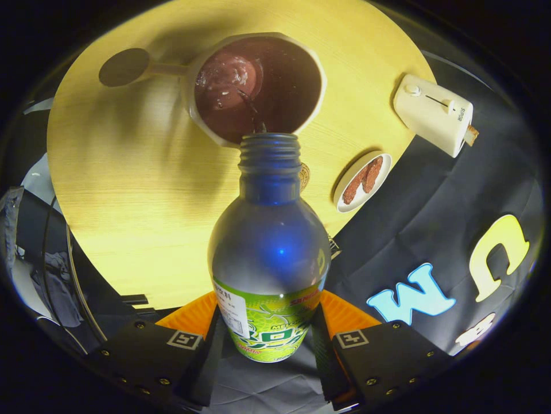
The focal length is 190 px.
- point <136, 194> observed depth: 180 mm
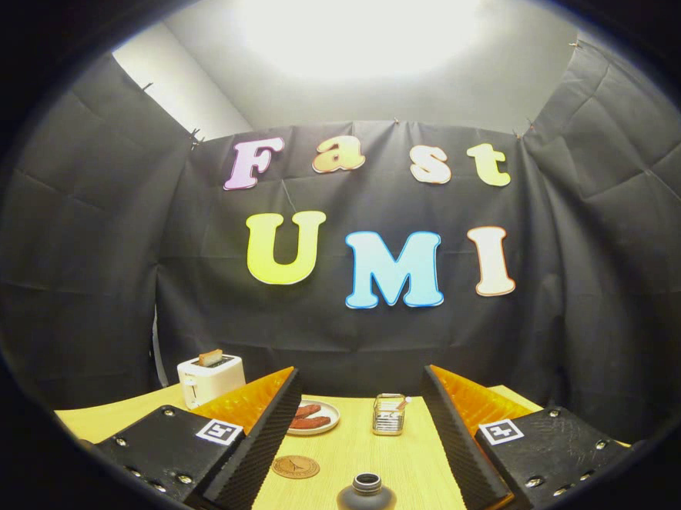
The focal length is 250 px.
- point <437, 141> observed depth: 938 mm
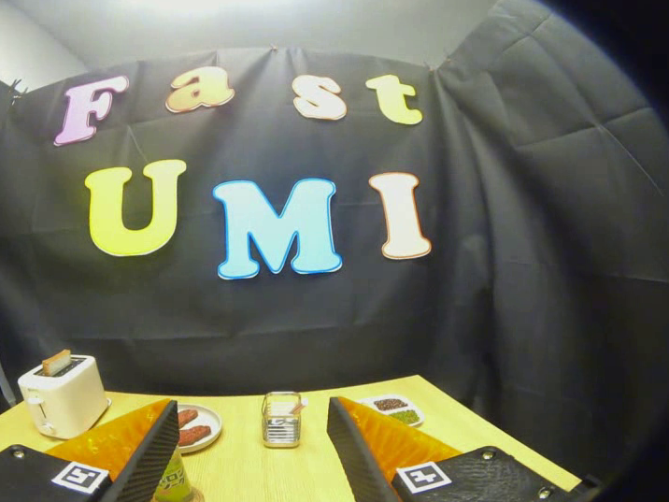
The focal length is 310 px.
- point <111, 170> observed depth: 687 mm
